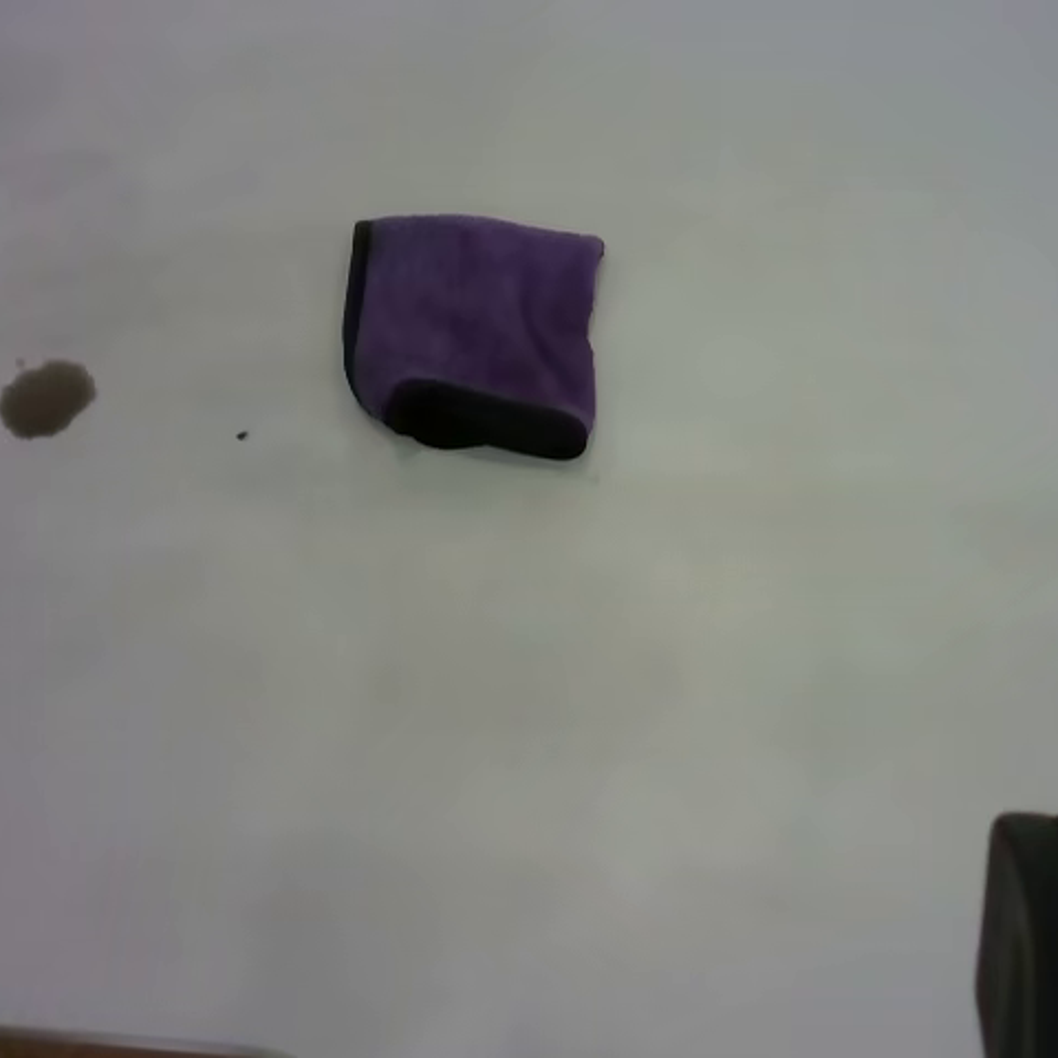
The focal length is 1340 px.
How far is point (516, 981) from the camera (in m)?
0.454
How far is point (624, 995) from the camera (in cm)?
45.2
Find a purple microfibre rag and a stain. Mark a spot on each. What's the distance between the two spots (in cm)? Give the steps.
Purple microfibre rag: pixel (466, 347), depth ≈ 58.2 cm
Stain: pixel (49, 395), depth ≈ 57.6 cm
Gap across the image ≈ 17.7 cm
Depth gap = 58.2 - 57.6 = 0.6 cm
Straight-line distance = √(gap across the image² + depth gap²) = √(17.7² + 0.6²) = 17.7 cm
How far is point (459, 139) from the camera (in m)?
0.653
